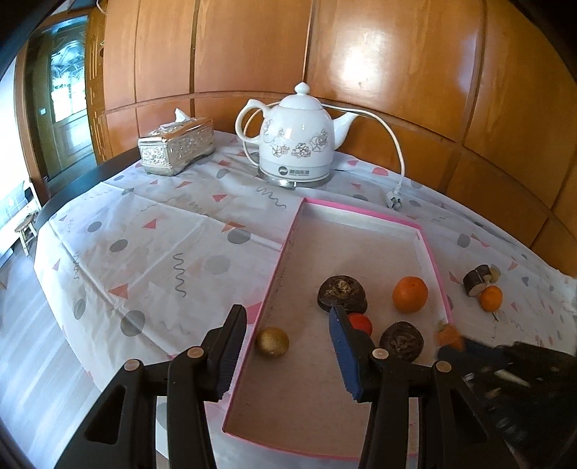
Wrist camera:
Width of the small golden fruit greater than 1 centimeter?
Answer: Yes
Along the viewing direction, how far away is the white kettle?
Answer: About 34.7 centimeters
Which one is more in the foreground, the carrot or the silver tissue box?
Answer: The carrot
